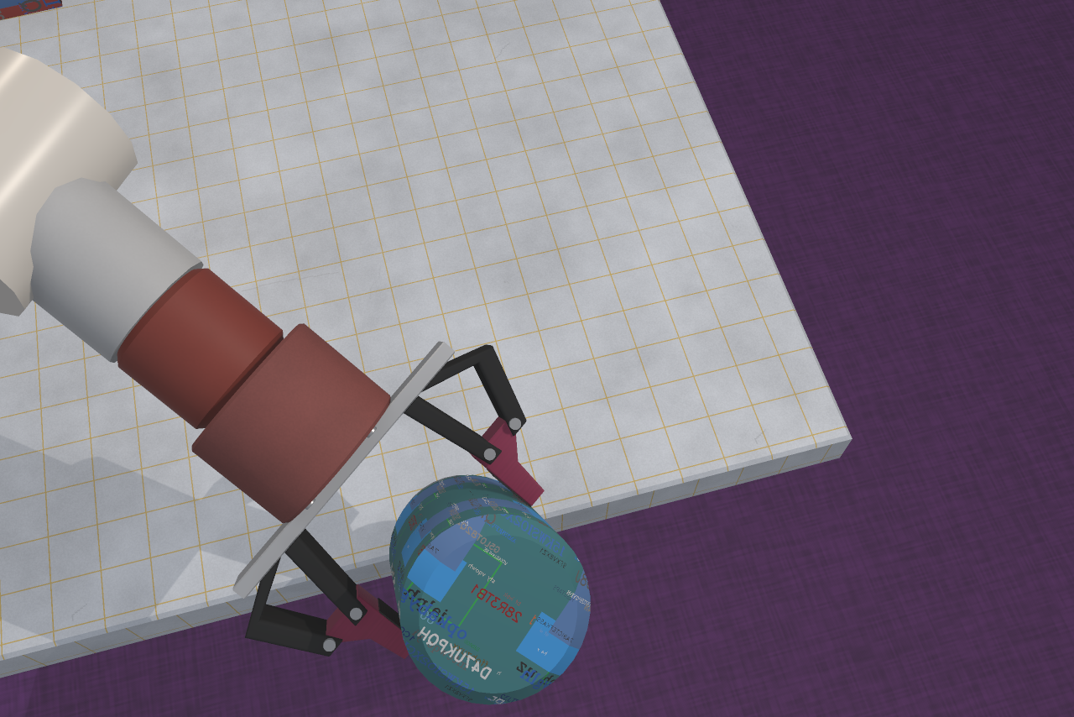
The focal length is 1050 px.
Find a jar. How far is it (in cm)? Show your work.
Location: (486, 591)
Edges: (397, 603), (583, 571)
Apparent size = √((583 − 397)² + (603 − 571)²) = 189 px
Physical size ≈ 6.4 cm
Depth = focal length × physical size / apparent size = 1050 × 6.4 / 189 = 35.6 cm
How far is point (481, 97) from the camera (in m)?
0.634
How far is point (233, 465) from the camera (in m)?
0.371
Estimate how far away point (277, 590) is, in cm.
50.2
